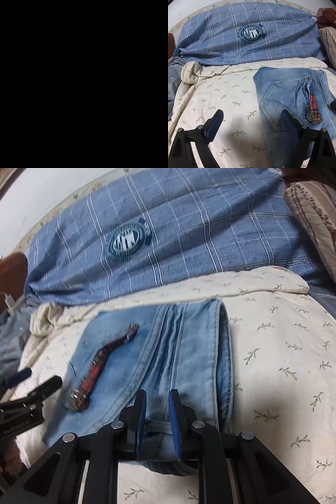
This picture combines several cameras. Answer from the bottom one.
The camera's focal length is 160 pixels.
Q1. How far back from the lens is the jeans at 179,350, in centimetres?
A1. Approx. 16.0 cm.

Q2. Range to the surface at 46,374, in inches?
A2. Approx. 10.6 in.

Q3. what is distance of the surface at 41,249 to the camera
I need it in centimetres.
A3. Approx. 42.8 cm.

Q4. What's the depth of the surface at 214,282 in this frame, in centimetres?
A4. Approx. 33.3 cm.

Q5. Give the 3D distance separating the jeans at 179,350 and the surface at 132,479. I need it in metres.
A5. Approx. 0.146 m.

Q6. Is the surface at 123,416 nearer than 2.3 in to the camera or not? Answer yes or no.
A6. No.

